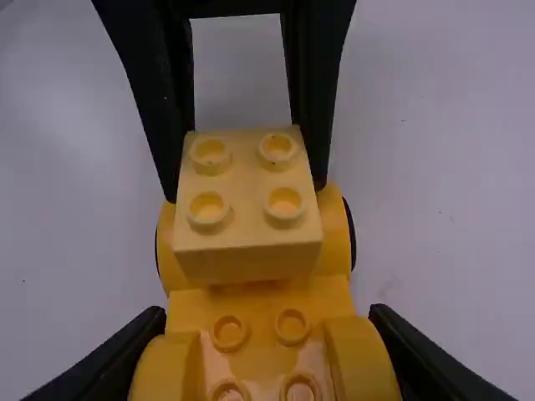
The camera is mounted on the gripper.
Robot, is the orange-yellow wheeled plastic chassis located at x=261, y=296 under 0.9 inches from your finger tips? Yes
